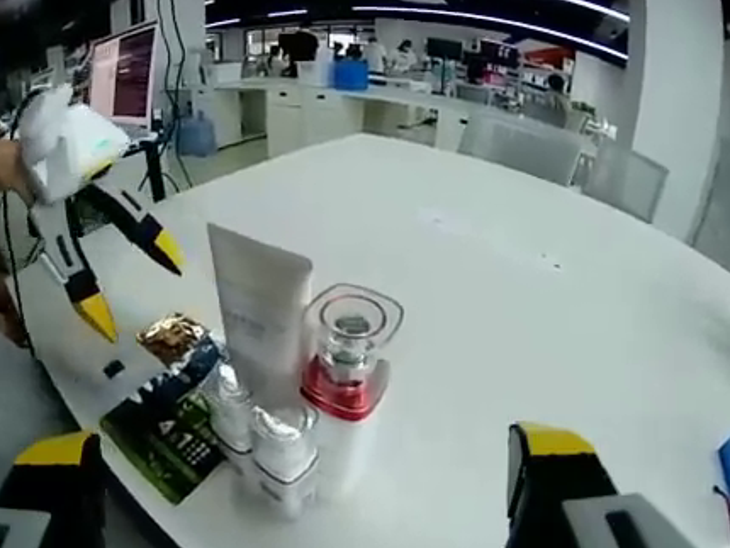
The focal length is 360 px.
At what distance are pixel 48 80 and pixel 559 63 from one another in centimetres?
566.3

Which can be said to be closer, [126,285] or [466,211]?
[126,285]

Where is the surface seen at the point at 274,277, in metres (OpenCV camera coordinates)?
(-0.038, 0.001, 0.147)

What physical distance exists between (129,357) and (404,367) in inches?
10.93

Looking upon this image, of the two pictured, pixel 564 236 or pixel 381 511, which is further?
pixel 564 236

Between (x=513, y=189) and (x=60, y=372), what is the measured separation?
0.979 metres

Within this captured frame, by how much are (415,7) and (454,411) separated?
241.47 inches

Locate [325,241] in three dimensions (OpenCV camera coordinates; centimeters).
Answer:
(-5.9, -4.8, 52.9)

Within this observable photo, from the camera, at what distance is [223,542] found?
17.7 centimetres

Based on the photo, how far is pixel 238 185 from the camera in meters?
0.702

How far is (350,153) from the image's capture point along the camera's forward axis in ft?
3.131

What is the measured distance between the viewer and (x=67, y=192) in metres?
0.178

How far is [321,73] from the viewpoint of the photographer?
103.40 inches

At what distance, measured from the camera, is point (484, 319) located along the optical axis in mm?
413

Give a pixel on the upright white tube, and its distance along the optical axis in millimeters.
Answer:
(257, 304), 157 millimeters

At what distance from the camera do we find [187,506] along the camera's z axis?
0.192 meters

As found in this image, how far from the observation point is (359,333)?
147 mm

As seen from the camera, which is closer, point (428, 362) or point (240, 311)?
point (240, 311)
